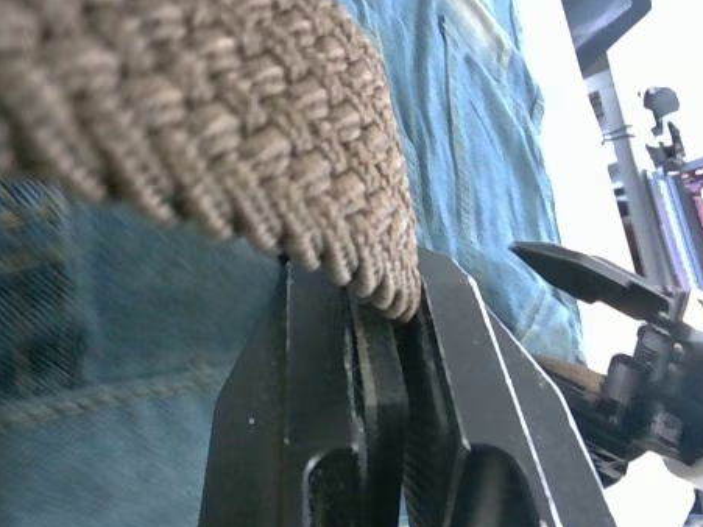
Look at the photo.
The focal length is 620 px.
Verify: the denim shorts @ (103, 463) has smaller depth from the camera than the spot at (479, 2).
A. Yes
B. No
A. Yes

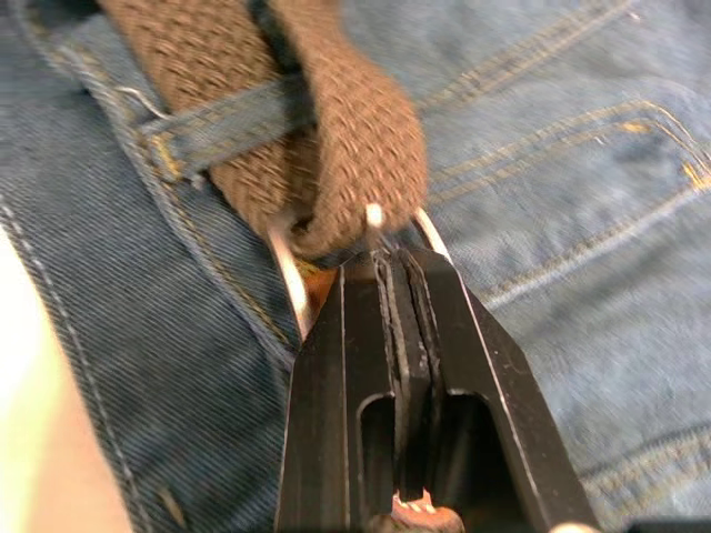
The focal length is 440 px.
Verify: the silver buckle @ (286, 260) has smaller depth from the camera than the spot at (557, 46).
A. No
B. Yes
B. Yes

